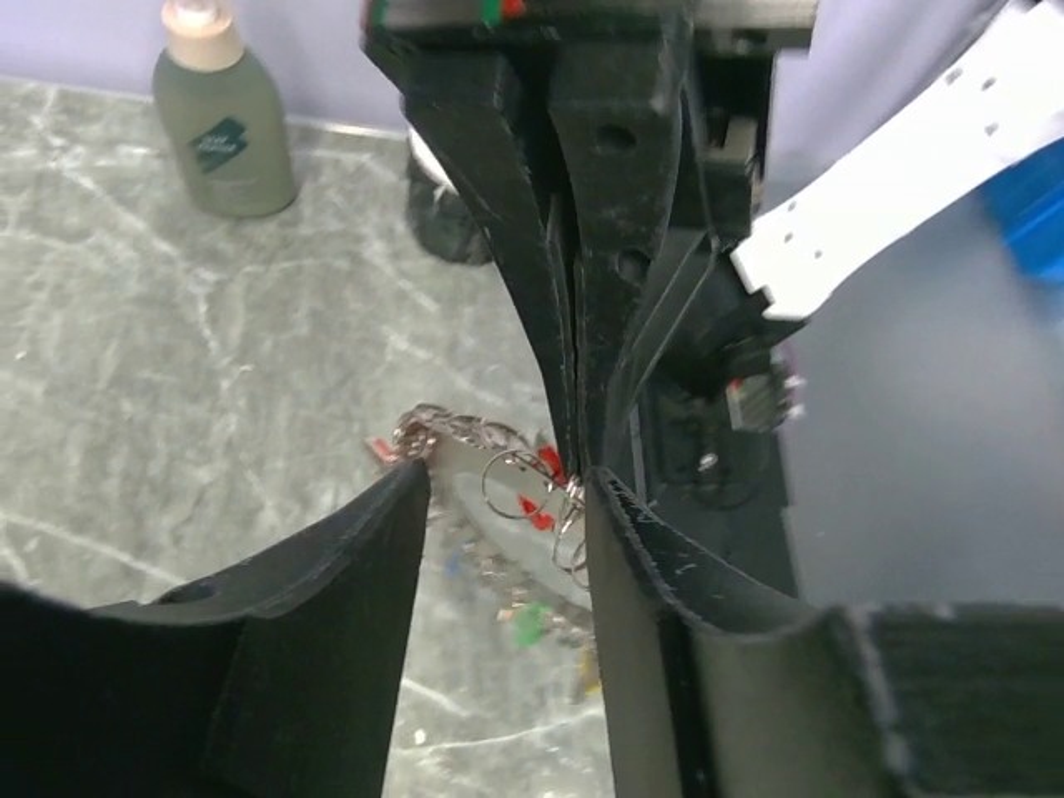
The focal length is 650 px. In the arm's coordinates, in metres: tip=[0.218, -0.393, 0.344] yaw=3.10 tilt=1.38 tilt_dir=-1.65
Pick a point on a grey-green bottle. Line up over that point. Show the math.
Grey-green bottle: at (216, 92)
Going straight down, the gripper lands at: (431, 655)
Offset right in the image ≈ -0.183 m
Offset up in the image ≈ 0.340 m
Image right, in the arm's axes = (cos(yaw), sin(yaw)) = (cos(3.10), sin(3.10)) = (-0.999, 0.042)
Image up, in the arm's axes = (-sin(yaw), cos(yaw)) = (-0.042, -0.999)
Move = offset right · image right + offset up · image up = -0.183 · (-0.999, 0.042) + 0.340 · (-0.042, -0.999) = (0.169, -0.347) m
Goal = tip + move = (0.218, -0.393) + (0.169, -0.347) = (0.387, -0.740) m
Length of the move = √(0.169² + (-0.347)²) = 0.386 m
Lined up already (within 0.02 m)? 0.386 ≥ 0.02, so no
